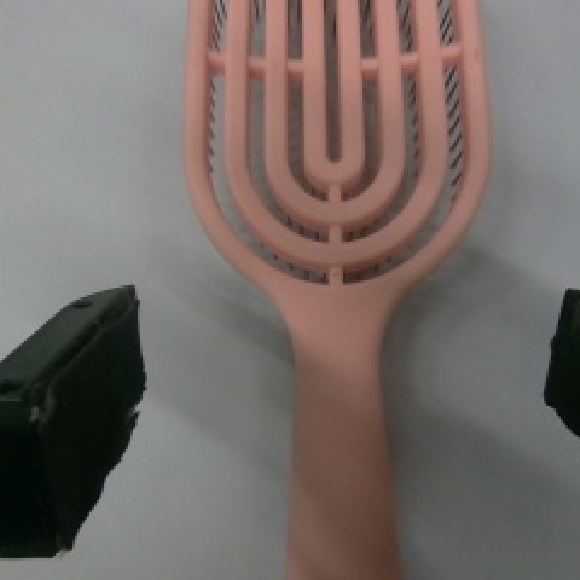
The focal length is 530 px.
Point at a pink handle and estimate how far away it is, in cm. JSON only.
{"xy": [344, 544], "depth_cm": 11.2}
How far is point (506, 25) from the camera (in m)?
0.168
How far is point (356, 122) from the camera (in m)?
0.129
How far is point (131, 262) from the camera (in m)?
0.157
